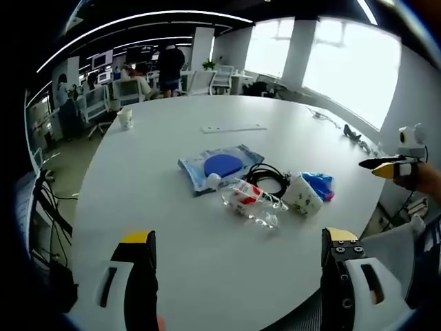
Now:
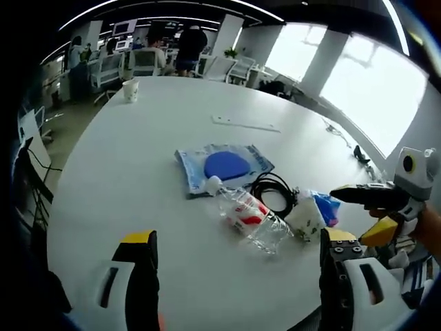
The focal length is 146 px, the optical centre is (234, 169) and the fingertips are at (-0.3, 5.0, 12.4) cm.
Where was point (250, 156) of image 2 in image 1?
[241, 154]
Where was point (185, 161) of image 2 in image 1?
[188, 167]
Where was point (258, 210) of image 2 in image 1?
[252, 192]
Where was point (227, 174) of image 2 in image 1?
[223, 171]
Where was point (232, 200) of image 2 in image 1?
[230, 188]
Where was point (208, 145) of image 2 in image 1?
[204, 152]
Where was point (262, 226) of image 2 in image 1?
[260, 205]
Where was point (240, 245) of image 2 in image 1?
[244, 226]
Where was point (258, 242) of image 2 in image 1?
[259, 219]
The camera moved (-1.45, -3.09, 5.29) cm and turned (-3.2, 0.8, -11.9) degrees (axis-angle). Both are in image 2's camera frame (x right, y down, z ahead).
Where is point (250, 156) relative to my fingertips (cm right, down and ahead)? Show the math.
In image 1: (241, 154)
Lens distortion: small
Without the rotation = (241, 154) rotated by (3.2, -0.8, 11.9) degrees = (243, 147)
Parallax in y = 147 - 156 = -9 px, too small to triangulate
Estimated depth ≈ 37.7 cm
Right of the camera = (x - centre x) × depth / focal length = (250 - 234) × 37.7 / 146 = 4.1 cm
Down from the camera = (y - centre y) × depth / focal length = (156 - 169) × 37.7 / 146 = -3.4 cm
Offset = (right, down, depth) - fingertips = (4.1, -3.4, 37.7) - (-0.3, 5.0, 12.4) = (4.4, -8.4, 25.3) cm
Would the fingertips close on that exact spot? no
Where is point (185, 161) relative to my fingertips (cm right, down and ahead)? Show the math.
In image 1: (188, 167)
Lens distortion: small
Without the rotation = (188, 167) rotated by (3.2, -0.8, 11.9) degrees = (188, 149)
Parallax in y = 149 - 161 = -12 px
Pixels from centre = 149 - 169 = -20 px
Depth = (focal length × move down - pixels from centre × move ahead) / parallax = (146 × (-3.09) - (-20) × 5.29) / (-12) = (-451.14 - (-105.8)) / (-12) = -345.34 / (-12) = 28.8 cm
Right of the camera ≈ -10.1 cm
Down from the camera ≈ -1.6 cm
Offset = (right, down, depth) - fingertips = (-10.1, -1.6, 28.8) - (-0.3, 5.0, 12.4) = (-9.8, -6.6, 16.4) cm
Would the fingertips close on that exact spot? no
